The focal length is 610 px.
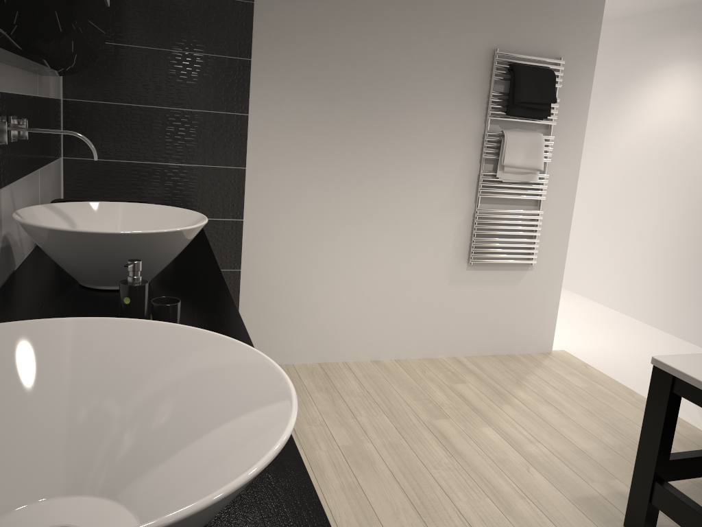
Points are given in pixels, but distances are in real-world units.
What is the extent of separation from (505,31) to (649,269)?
258 cm

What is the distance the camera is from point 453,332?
12.6ft

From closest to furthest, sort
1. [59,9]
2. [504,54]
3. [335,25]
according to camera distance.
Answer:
[59,9] → [335,25] → [504,54]

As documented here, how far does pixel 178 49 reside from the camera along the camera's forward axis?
3022mm

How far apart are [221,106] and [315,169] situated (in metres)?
0.61

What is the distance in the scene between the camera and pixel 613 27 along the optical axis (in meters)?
5.44

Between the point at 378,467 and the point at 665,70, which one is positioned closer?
the point at 378,467

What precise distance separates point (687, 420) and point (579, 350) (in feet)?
3.32

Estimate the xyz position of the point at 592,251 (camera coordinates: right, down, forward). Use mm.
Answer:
(2244, 74, 5644)

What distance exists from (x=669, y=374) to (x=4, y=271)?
7.20ft

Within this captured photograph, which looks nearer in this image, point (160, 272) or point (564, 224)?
point (160, 272)

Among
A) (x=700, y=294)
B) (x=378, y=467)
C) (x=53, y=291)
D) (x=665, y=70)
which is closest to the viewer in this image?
(x=53, y=291)

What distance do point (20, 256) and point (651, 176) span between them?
15.3ft

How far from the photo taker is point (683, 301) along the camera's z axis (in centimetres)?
468

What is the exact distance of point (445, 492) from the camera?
2.41 m

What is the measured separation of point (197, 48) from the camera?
3.05m

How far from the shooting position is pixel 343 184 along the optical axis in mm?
3431

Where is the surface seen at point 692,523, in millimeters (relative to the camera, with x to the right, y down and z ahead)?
(1131, 927, 2015)

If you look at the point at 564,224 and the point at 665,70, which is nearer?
the point at 564,224

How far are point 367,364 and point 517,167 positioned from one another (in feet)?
4.87

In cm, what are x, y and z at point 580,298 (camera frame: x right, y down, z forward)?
(215, 51, 569)

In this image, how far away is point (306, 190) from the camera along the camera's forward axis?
337cm

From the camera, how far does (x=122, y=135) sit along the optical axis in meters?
3.02
